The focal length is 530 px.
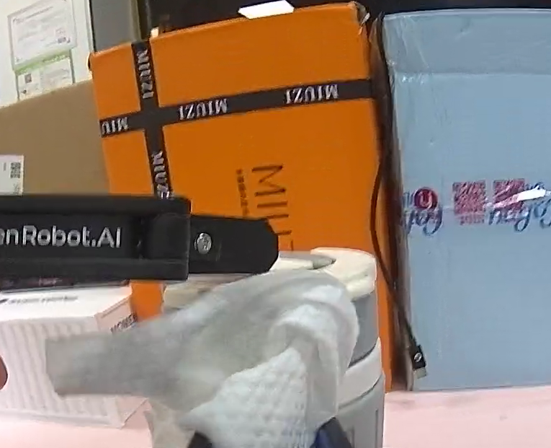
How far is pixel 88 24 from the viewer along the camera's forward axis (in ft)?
5.906

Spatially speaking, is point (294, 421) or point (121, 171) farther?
point (121, 171)

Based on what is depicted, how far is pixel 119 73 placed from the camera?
1.265 ft

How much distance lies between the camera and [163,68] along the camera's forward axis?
380mm

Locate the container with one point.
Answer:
[364, 340]

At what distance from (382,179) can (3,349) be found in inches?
13.19

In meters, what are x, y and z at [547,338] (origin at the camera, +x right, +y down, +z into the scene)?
(0.206, 0.080, 0.364)

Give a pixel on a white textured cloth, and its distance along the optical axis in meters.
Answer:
(267,390), 0.112 meters

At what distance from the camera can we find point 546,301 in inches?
14.20

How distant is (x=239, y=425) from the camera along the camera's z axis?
0.107 m

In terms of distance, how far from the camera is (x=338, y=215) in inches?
15.00

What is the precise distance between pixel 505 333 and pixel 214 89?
276 millimetres

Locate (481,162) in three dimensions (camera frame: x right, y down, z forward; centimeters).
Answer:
(14.4, -4.6, 35.8)

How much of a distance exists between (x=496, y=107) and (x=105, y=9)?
1904mm

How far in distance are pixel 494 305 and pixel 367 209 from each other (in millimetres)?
117

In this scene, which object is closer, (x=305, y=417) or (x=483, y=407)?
(x=305, y=417)

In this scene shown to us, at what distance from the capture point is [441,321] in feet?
1.240

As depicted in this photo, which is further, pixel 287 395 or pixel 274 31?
pixel 274 31

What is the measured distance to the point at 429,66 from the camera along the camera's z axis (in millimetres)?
356
